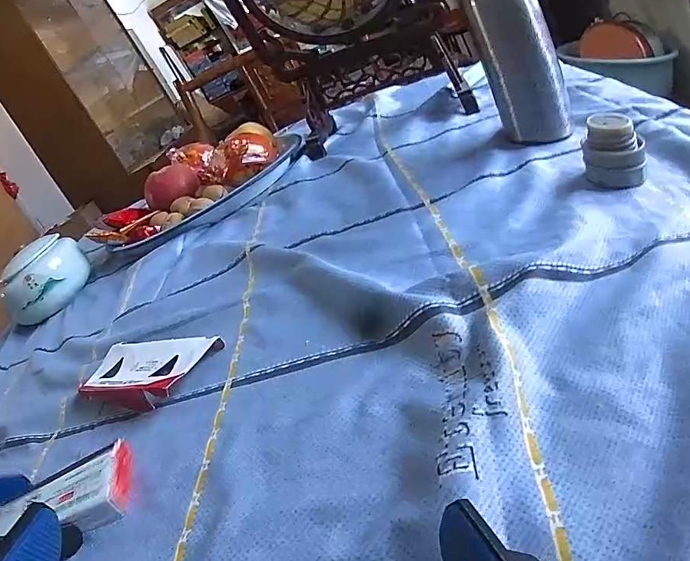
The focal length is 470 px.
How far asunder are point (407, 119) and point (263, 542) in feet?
1.789

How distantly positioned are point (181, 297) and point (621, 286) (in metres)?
0.339

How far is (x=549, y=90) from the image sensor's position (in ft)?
1.213

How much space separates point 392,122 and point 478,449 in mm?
522

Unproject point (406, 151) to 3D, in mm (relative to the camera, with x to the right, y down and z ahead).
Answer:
(68, -138, 492)

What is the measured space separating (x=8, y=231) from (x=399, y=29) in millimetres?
2480

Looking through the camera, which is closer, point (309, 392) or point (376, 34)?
point (309, 392)

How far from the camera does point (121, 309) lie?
0.440m

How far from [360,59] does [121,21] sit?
3.338 metres

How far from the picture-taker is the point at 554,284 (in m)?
0.222

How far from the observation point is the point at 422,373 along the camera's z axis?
0.697 ft

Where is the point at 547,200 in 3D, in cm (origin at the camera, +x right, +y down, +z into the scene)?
(14.0, -5.9, 30.4)

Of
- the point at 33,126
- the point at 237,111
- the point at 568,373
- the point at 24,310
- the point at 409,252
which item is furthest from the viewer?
the point at 237,111

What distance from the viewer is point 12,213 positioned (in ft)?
7.231

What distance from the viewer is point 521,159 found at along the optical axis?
0.377 metres

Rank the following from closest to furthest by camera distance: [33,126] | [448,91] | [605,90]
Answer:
[605,90] → [448,91] → [33,126]

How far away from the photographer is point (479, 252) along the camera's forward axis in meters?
0.282

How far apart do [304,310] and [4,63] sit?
8.877 feet

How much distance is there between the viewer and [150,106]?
2829 millimetres

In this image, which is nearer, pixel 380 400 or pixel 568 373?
pixel 568 373

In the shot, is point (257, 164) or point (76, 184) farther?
point (76, 184)

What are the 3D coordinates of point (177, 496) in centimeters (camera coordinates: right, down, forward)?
(-7.9, 10.3, 19.9)

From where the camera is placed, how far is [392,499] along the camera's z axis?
0.160 m
